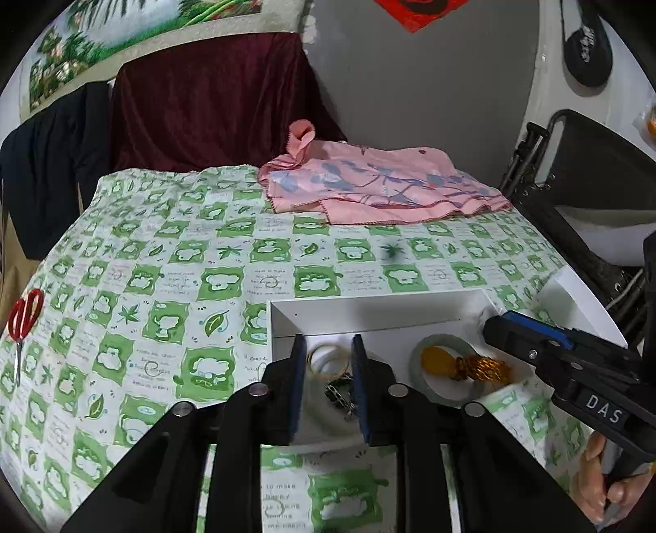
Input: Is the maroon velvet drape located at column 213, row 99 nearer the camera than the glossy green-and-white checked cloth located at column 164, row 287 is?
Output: no
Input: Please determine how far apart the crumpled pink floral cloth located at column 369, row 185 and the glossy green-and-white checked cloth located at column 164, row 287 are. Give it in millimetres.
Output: 336 mm
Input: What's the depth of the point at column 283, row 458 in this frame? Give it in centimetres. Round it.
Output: 13 cm
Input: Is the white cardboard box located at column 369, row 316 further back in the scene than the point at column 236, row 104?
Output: no
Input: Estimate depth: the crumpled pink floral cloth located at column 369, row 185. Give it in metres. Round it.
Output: 0.39 m
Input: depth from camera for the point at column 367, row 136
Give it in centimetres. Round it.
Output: 63 cm
